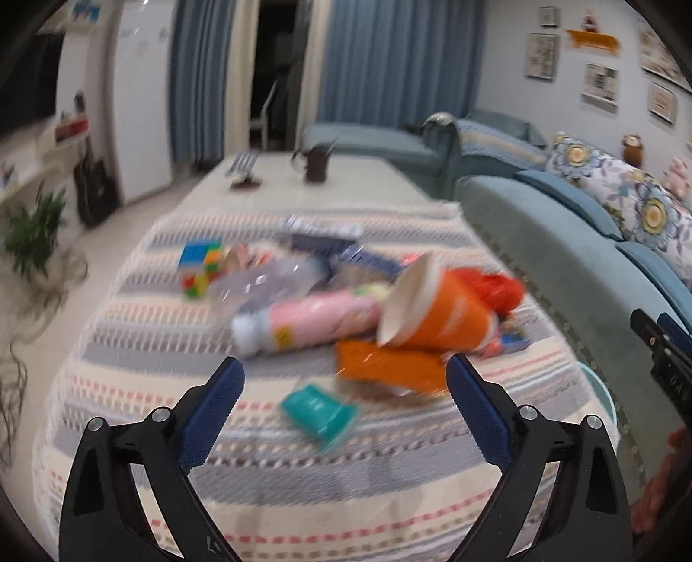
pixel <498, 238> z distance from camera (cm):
95
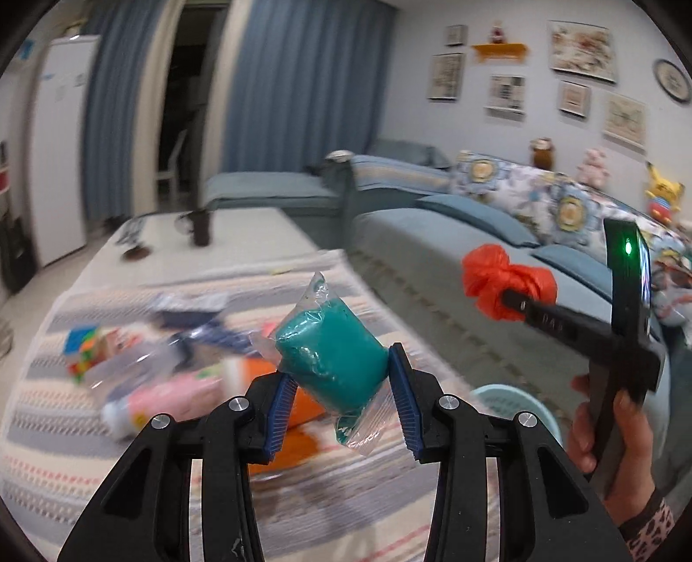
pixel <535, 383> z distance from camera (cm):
59
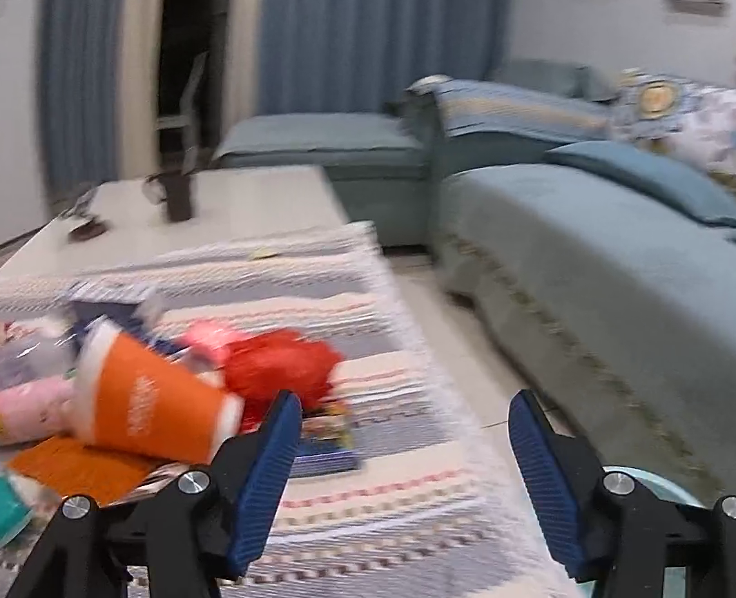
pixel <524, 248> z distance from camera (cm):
91
